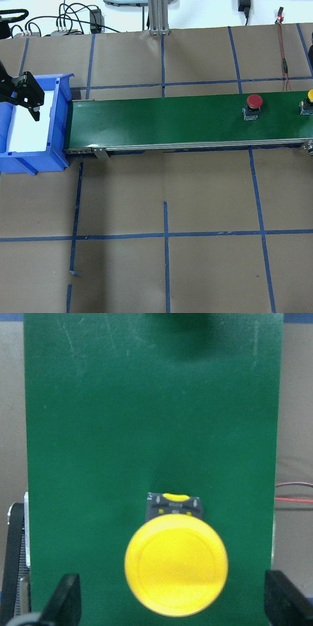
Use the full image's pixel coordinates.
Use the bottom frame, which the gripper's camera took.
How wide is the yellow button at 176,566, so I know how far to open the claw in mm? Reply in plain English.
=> Approximately 47 mm.
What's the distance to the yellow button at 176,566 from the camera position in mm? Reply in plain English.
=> The camera is 140 mm from the yellow button at 176,566.
